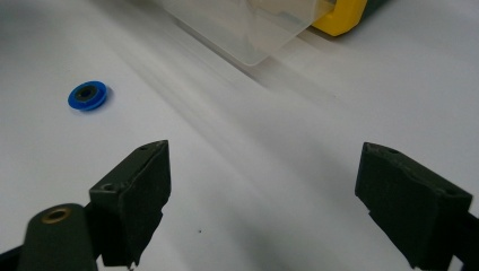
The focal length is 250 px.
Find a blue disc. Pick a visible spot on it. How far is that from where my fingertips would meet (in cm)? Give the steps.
Where the fingertips would meet: at (258, 154), depth ≈ 11.2 cm
Blue disc: at (87, 97), depth ≈ 18.9 cm
Ahead = object depth − fingertip depth = 18.9 − 11.2 = 7.7 cm
Right of the fingertips ≈ -12.6 cm
Down from the fingertips ≈ -3.8 cm
Distance = √(ahead² + right² + down²) = √(7.7² + (-12.6)² + (-3.8)²) = 15.2 cm
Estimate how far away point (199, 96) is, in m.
0.19
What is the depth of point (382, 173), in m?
0.08
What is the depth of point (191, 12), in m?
0.20
